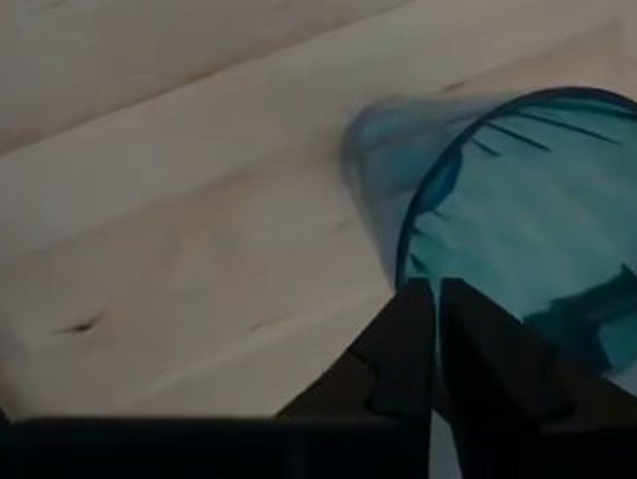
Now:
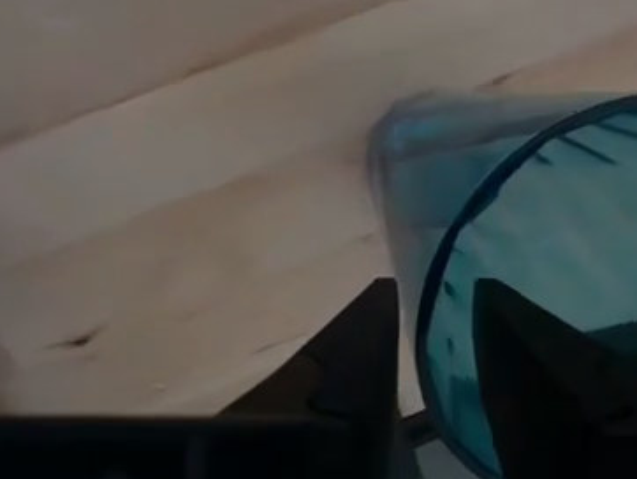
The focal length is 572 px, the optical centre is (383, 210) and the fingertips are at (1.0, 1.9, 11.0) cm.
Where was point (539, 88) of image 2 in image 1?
[483, 89]
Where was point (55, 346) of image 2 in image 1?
[60, 331]
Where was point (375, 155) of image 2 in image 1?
[350, 151]
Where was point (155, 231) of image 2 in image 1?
[154, 224]
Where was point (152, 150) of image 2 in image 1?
[151, 151]
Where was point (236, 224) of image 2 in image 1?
[228, 216]
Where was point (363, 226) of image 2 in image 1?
[341, 214]
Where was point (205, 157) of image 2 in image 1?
[198, 157]
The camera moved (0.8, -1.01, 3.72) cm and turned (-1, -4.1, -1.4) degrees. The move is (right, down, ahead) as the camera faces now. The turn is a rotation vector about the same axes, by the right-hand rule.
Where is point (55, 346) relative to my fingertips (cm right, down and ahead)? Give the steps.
Match in image 1: (60, 331)
Lens distortion: small
With the camera's turn undone = (60, 331) rotated by (1, 4.1, 1.4) degrees = (110, 309)
Parallax in x = 110 - 55 = 55 px
Pixels from centre = 110 - 383 = -273 px
Depth = (focal length * move right - pixels from centre * move ahead) / parallax = (572 * 0.8 - (-273) * 3.72) / 55 = (457.6 - (-1015.56)) / 55 = 1473.16 / 55 = 26.8 cm
Right of the camera ≈ -15.5 cm
Down from the camera ≈ 6.4 cm
From the fingertips = (right, down, depth) - fingertips = (-15.5, 6.4, 26.8) - (1.0, 1.9, 11.0) = (-16.5, 4.5, 15.8) cm
Between the fingers? no
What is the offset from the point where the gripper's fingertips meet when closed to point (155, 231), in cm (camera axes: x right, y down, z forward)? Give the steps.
Match in image 1: (154, 224)
Lens distortion: small
With the camera's turn undone = (154, 224) rotated by (1, 4.1, 1.4) degrees = (200, 209)
Parallax in x = 200 - 155 = 45 px
Pixels from centre = 200 - 383 = -183 px
Depth = (focal length * move right - pixels from centre * move ahead) / parallax = (572 * 0.8 - (-183) * 3.72) / 45 = (457.6 - (-680.76)) / 45 = 1138.36 / 45 = 25.3 cm
Right of the camera = (x - centre x) * depth / focal length = (155 - 383) * 25.3 / 572 = -10.1 cm
Down from the camera = (y - centre y) * depth / focal length = (231 - 210) * 25.3 / 572 = 0.9 cm
From the fingertips = (right, down, depth) - fingertips = (-10.1, 0.9, 25.3) - (1.0, 1.9, 11.0) = (-11.1, -1.0, 14.3) cm
Between the fingers? no
